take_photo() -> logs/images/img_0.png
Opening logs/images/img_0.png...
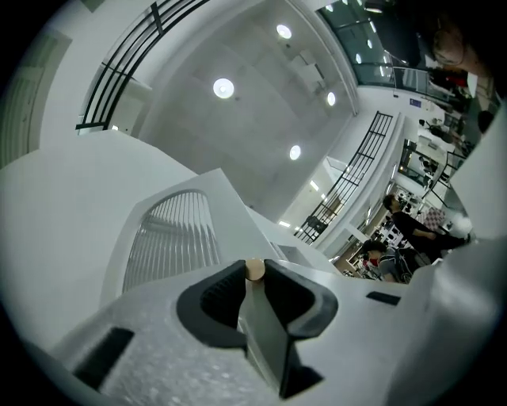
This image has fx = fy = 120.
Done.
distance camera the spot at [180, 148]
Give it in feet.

Around 12.0 ft

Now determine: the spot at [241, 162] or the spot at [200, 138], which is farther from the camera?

The spot at [241, 162]

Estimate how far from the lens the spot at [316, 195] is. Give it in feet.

Around 21.8 ft

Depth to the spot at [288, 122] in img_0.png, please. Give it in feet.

Around 14.8 ft

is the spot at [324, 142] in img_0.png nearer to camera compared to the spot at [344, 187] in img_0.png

No

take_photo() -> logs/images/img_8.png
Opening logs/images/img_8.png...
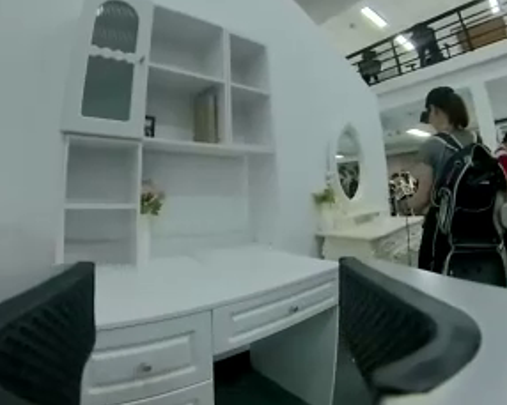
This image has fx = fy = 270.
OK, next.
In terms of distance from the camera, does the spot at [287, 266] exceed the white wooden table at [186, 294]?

Yes

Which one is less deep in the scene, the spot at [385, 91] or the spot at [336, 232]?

The spot at [336, 232]

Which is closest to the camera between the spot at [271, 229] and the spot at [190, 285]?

The spot at [190, 285]

